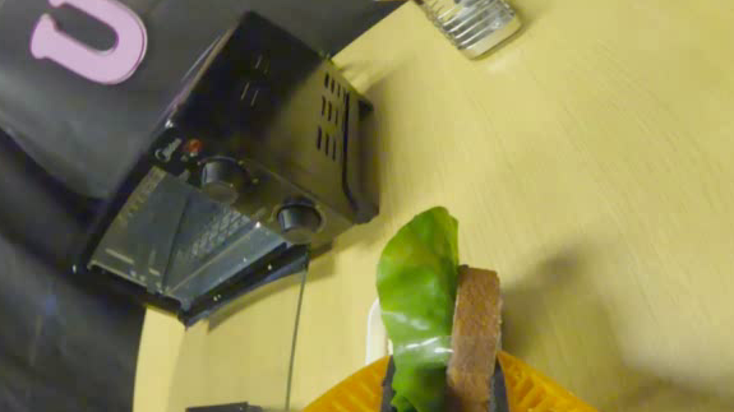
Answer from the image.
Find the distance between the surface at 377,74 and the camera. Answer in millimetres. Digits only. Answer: 569
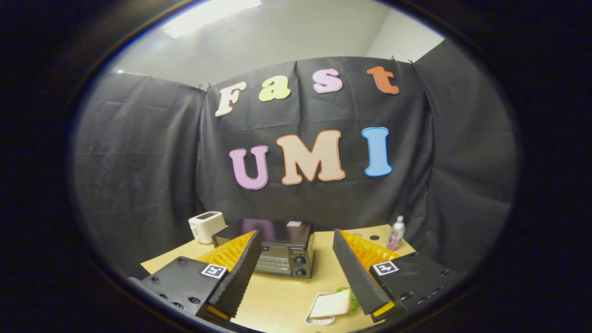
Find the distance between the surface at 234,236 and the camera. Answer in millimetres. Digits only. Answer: 460
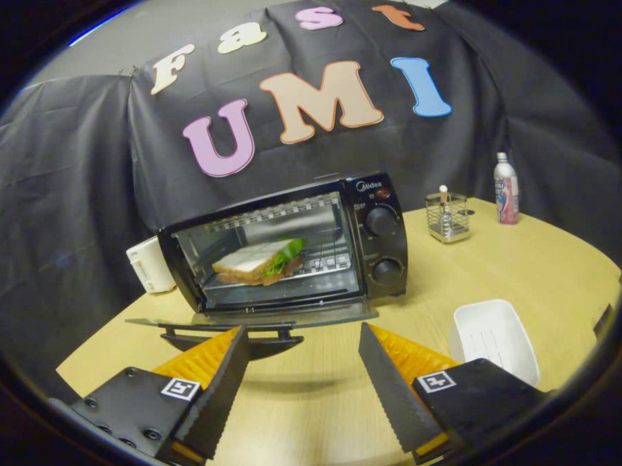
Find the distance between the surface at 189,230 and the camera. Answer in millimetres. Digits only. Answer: 309
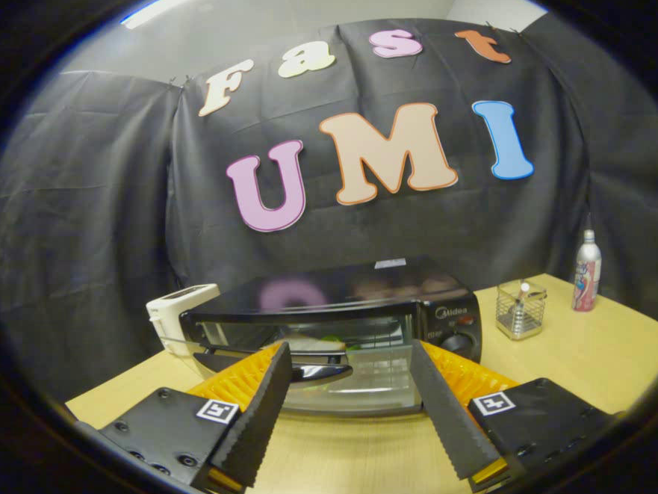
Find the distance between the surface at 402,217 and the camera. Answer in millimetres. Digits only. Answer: 673
